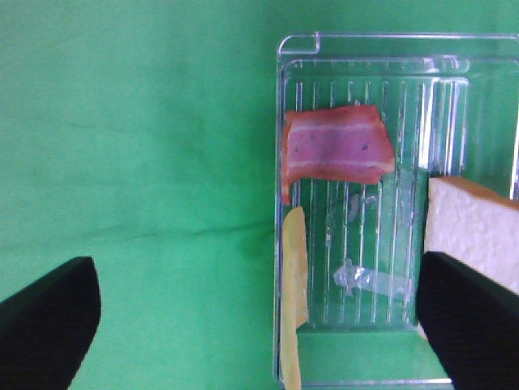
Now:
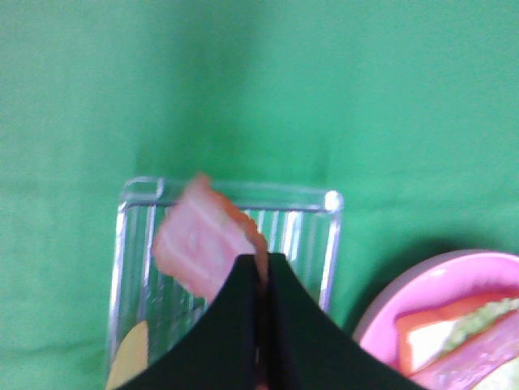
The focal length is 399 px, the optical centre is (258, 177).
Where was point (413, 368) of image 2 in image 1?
out of view
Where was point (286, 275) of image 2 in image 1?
on the gripper
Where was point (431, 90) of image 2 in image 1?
out of view
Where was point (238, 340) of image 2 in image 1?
on the gripper
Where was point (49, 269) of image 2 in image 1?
[206, 150]
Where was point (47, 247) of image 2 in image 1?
[203, 127]
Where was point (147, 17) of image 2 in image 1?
out of view
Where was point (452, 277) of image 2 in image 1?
out of view
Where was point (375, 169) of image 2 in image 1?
out of view
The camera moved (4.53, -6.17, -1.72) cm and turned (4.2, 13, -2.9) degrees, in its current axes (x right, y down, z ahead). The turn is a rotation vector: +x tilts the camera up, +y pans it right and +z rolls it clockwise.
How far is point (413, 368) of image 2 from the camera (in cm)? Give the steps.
Same point in image 1: out of view, so can't triangulate
Depth by eye ≈ 31.9 cm
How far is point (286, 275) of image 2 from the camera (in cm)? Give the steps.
Same point in image 1: it moves with the camera, so can't triangulate
Depth by eye ≈ 10.1 cm
